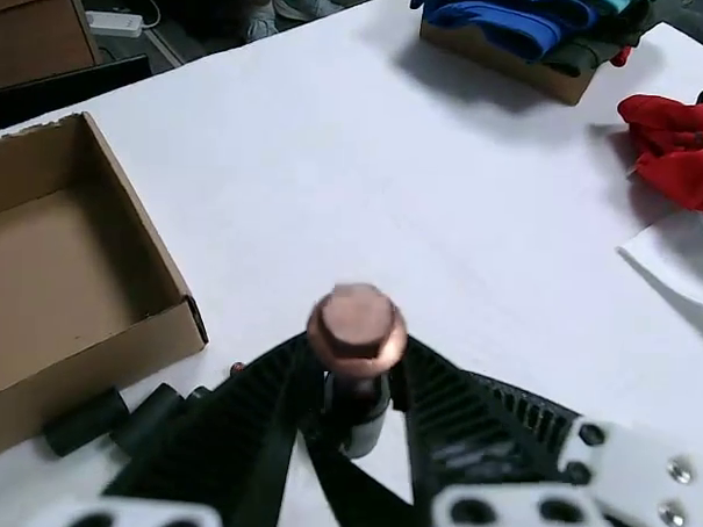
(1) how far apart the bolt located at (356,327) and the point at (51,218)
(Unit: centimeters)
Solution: 29.3 cm
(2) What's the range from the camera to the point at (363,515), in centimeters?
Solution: 12.8 cm
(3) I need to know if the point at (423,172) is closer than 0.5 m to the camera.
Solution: yes
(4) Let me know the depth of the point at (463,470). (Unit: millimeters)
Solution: 86 mm
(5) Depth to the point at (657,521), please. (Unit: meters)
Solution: 0.102 m
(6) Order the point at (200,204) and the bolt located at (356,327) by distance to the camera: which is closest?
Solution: the bolt located at (356,327)
